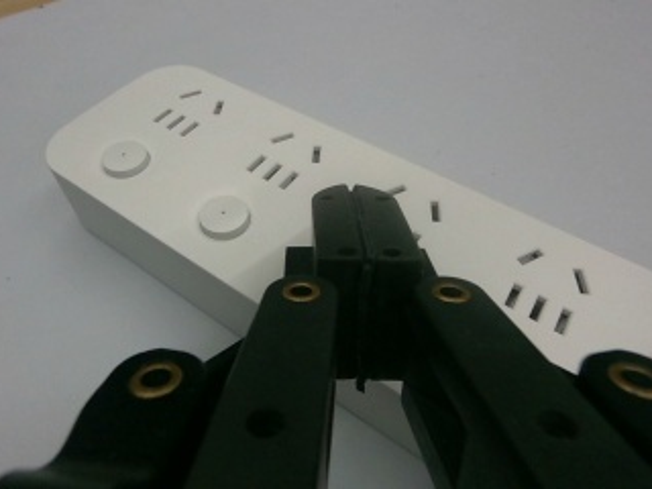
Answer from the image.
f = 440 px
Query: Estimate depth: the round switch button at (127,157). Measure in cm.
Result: 13.8 cm
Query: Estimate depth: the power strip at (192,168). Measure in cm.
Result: 13.8 cm
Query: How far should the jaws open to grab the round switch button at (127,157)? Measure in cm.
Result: 1.3 cm
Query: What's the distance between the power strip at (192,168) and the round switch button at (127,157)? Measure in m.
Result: 0.021 m
